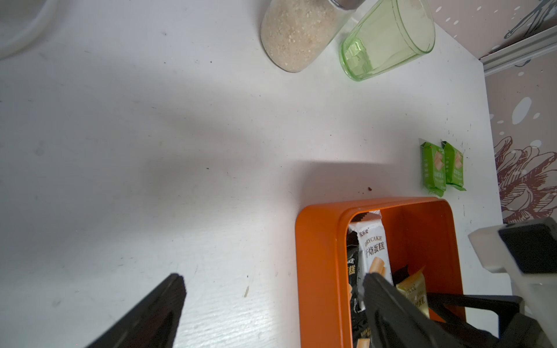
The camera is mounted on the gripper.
**Question:** What is the depth value of point [340, 96]? Answer in metres.
**Answer:** About 0.243m.

**Question:** Say which is more distant from the camera: point [222, 142] or point [447, 154].
**Answer:** Point [447, 154].

**Question:** How far away from the viewer does point [444, 75] sit? Answer in metres.
**Answer:** About 0.407m.

**Question:** Let me check the distance from point [444, 75] to point [112, 299]. Answer in metres.
**Answer:** About 0.597m.

